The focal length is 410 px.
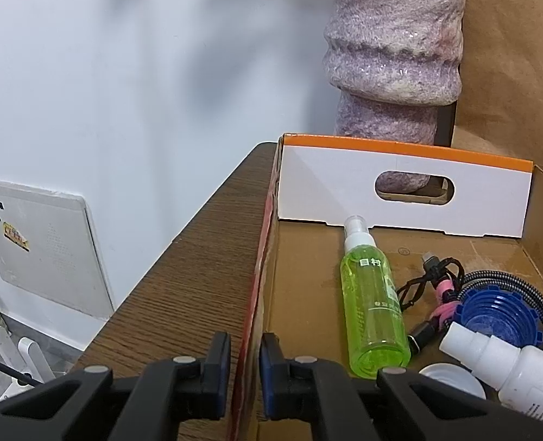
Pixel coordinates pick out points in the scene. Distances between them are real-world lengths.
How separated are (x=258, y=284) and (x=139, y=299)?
125 mm

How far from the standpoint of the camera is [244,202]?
14.08 inches

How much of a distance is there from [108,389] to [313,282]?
0.200 m

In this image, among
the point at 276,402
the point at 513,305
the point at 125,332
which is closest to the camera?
the point at 276,402

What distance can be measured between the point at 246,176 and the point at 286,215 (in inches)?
3.71

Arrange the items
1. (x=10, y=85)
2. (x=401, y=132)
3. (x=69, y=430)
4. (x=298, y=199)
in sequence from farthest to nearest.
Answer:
(x=10, y=85), (x=401, y=132), (x=298, y=199), (x=69, y=430)

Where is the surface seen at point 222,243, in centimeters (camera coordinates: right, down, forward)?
(-3.7, 1.7, 30.4)

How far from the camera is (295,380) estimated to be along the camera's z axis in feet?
0.320

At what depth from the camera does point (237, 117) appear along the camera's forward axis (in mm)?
521

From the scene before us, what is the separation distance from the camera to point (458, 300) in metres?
0.227

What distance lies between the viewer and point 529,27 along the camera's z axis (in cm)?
30.4

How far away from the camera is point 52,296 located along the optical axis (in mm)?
885

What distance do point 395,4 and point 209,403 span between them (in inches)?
12.27

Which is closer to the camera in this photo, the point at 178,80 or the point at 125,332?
the point at 125,332

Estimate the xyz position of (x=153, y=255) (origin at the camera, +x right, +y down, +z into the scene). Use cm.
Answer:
(-20.9, 6.2, 70.0)

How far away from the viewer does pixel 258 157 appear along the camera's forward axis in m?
0.447

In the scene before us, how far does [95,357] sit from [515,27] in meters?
0.447

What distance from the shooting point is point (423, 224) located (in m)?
0.320

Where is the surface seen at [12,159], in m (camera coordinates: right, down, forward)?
(-0.521, -0.132, 0.697)

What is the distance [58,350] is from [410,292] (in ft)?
3.579

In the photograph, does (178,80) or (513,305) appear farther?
(178,80)

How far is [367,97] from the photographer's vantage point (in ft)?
1.103

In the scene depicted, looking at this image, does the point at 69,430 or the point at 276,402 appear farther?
the point at 276,402
